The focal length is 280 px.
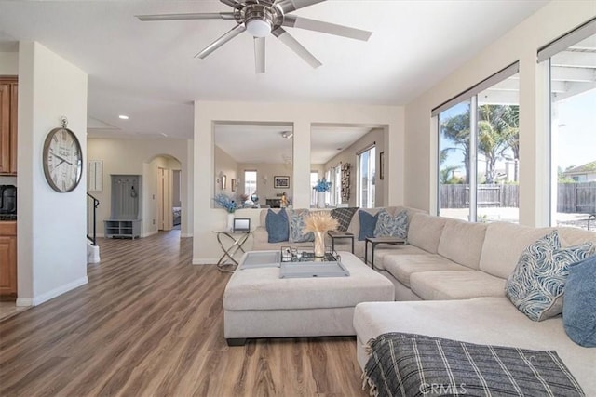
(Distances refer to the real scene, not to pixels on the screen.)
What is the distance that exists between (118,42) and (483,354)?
150 inches

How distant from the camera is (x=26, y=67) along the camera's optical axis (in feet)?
9.46

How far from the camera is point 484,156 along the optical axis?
128 inches

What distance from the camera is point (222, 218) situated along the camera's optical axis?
15.7ft

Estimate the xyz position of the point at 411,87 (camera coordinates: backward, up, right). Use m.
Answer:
(-4.09, 1.59, 1.63)

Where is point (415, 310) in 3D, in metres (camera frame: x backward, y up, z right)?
(-1.60, -0.63, 0.66)

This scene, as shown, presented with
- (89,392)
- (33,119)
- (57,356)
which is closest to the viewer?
(89,392)

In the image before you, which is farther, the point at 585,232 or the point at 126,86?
the point at 126,86

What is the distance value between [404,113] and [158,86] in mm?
3960

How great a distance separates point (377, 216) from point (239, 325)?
280cm

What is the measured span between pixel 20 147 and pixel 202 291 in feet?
7.82

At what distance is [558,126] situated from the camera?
93.8 inches

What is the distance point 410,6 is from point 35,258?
13.8 ft

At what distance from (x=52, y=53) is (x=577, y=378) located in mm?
4801

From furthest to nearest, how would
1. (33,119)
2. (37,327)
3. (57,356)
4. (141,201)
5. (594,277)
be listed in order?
(141,201) → (33,119) → (37,327) → (57,356) → (594,277)

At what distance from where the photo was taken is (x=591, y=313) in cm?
126

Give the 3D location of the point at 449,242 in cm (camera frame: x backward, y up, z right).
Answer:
(-296, -46, 157)

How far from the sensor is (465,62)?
3.31m

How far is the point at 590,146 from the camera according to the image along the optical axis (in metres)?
2.12

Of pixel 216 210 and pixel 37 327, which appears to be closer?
pixel 37 327

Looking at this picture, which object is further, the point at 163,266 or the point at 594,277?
the point at 163,266

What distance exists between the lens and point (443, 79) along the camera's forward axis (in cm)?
378

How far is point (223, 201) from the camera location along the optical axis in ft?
14.9
